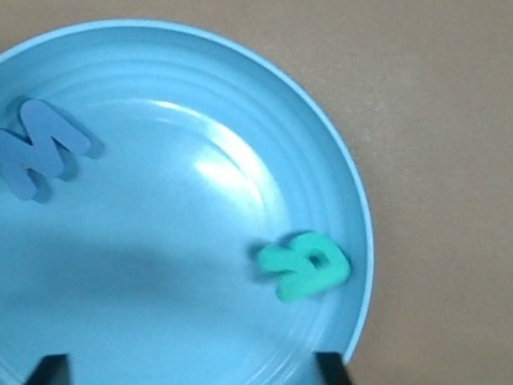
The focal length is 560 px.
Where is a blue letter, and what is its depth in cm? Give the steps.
Pixel: (15, 157)
Opposite edges: (2, 173), (64, 119)
Span in the image = √((64 - 2)² + (173 - 119)²) = 82 px
Real span ≈ 3.3 cm
Distance = focal length · real span / span in the image = 560 · 3.3 / 82 = 22.5 cm
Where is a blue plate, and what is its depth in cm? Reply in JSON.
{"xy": [125, 270], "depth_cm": 24.8}
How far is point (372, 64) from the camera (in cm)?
25.7
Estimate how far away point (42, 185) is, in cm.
24.1
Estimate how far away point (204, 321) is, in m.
0.253
